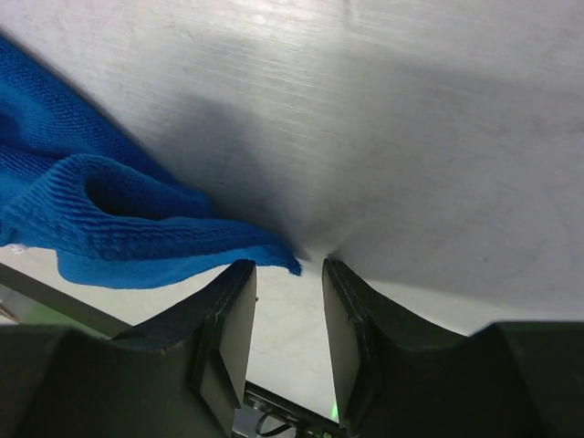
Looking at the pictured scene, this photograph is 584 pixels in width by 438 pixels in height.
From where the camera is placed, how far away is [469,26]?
0.224 feet

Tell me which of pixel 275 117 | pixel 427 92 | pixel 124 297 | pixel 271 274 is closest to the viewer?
pixel 427 92

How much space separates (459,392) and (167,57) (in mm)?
106

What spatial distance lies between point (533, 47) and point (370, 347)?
65 millimetres

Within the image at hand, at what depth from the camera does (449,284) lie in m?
0.13

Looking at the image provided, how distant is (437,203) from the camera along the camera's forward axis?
0.10m

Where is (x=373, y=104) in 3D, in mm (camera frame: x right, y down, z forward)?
(21, -28, 88)

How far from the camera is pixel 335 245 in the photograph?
0.448 ft

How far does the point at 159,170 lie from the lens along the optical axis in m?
0.14

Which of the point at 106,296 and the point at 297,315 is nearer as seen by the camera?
the point at 297,315

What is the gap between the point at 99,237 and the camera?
0.10 meters

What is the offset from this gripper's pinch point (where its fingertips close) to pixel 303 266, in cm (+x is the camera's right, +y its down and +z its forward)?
(0.9, 0.3, 0.8)

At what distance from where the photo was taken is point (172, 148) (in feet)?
0.44

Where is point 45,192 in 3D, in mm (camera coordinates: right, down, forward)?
(-72, -7, 104)

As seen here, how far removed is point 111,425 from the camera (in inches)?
1.45

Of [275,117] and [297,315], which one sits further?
[297,315]

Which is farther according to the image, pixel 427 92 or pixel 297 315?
pixel 297 315

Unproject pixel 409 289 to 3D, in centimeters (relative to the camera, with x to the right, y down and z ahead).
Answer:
(4.6, 2.8, 13.8)

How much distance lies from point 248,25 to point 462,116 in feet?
0.18

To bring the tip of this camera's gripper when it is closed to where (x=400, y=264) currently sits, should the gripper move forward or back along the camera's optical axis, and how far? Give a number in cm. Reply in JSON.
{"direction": "back", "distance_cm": 2.0}

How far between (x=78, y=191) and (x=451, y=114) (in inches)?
4.08

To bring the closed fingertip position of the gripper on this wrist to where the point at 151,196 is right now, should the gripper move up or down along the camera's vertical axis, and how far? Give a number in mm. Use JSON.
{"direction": "up", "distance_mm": 26}

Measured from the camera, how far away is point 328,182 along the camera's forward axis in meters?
0.11

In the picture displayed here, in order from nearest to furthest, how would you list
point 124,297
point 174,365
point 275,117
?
point 174,365, point 275,117, point 124,297

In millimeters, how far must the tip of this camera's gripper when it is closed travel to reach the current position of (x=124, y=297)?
232

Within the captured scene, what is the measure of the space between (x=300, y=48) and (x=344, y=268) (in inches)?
2.95

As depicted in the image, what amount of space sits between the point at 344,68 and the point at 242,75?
0.03 meters
